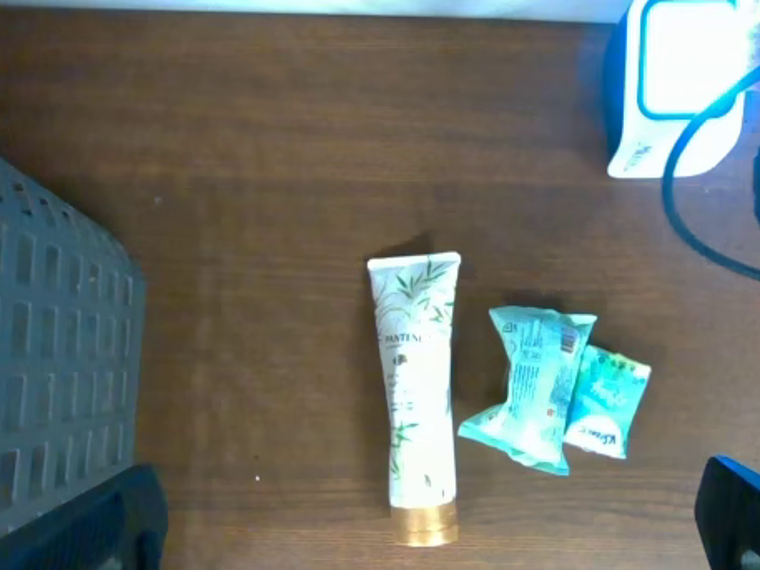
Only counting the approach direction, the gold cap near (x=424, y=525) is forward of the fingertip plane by 0.198 meters.
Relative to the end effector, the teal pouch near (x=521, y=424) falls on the right.
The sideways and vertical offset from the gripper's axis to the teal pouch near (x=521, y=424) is 0.061 meters right and 0.176 meters down.
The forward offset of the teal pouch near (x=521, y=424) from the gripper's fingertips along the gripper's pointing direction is 0.235 meters.
